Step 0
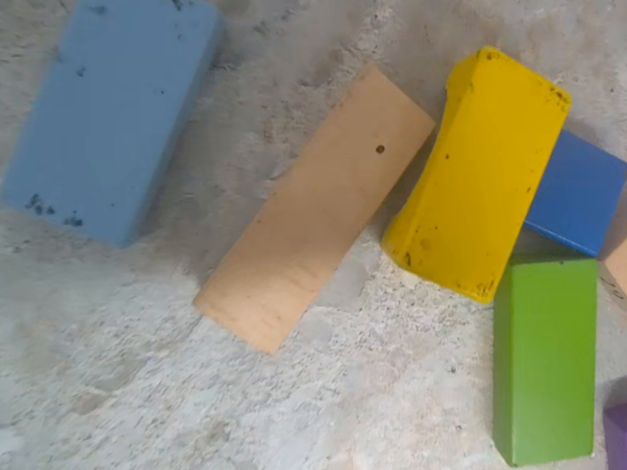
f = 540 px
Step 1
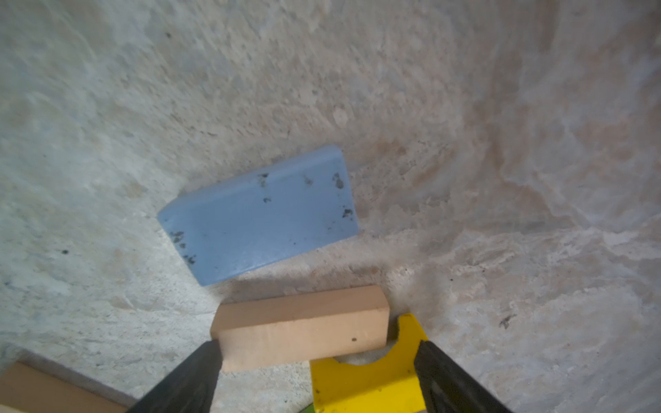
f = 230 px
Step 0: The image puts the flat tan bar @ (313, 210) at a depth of 14.9 centimeters.
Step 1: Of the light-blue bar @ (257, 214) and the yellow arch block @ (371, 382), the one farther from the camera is the yellow arch block.
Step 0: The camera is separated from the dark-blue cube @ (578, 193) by 14.9 centimeters.
